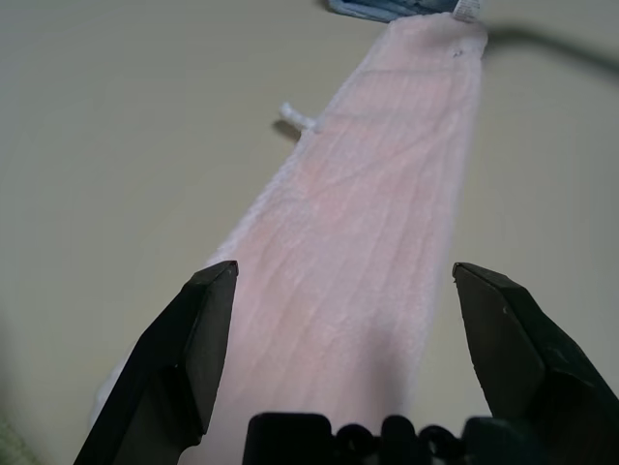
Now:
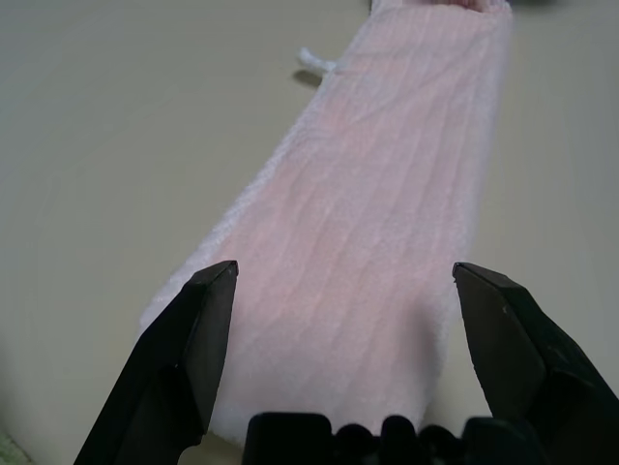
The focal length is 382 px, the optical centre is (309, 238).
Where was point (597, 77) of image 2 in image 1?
[550, 164]
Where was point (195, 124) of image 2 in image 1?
[170, 168]
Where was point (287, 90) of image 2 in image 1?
[266, 142]
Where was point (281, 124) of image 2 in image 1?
[257, 179]
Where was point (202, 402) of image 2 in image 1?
on the gripper
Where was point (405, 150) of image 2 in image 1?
[375, 222]
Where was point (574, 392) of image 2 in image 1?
on the gripper
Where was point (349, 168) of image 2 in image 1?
[321, 235]
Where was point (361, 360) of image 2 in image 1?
hidden
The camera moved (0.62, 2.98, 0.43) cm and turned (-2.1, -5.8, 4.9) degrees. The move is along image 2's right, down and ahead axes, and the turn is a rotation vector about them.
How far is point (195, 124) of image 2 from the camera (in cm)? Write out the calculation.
Match in image 1: (170, 168)
Lens distortion: small
Without the rotation = (170, 168) rotated by (2.1, 5.8, -4.9) degrees = (206, 166)
Shift in y = 166 − 124 = 42 px
Pixels from centre = 166 − 238 = -72 px
Depth = (focal length × move down − pixels from centre × move ahead) ÷ shift = (382 × 2.98 − (-72) × 0.43) ÷ 42 = (1138.36 − (-30.96)) ÷ 42 = 1169.32 ÷ 42 = 27.8 cm
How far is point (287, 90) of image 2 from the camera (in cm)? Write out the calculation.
Match in image 1: (266, 142)
Lens distortion: small
Without the rotation = (266, 142) rotated by (2.1, 5.8, -4.9) degrees = (296, 130)
Shift in y = 130 − 90 = 40 px
Pixels from centre = 130 − 238 = -108 px
Depth = (focal length × move down − pixels from centre × move ahead) ÷ shift = (382 × 2.98 − (-108) × 0.43) ÷ 40 = (1138.36 − (-46.44)) ÷ 40 = 1184.8 ÷ 40 = 29.6 cm
